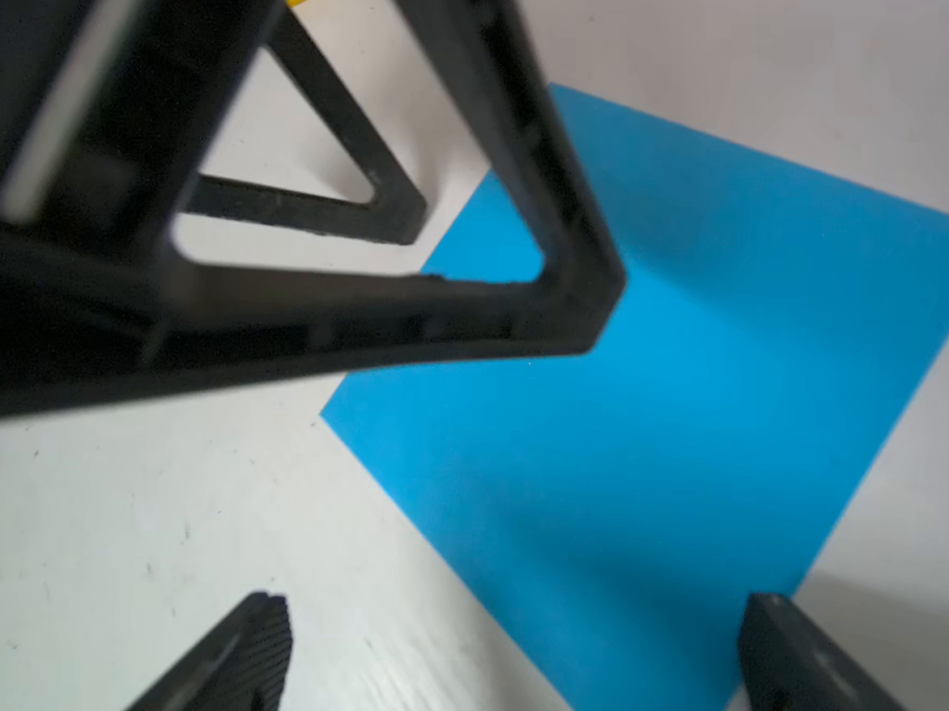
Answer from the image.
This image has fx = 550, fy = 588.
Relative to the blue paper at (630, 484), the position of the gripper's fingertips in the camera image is lower.
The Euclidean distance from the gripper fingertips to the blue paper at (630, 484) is 3.8 cm.
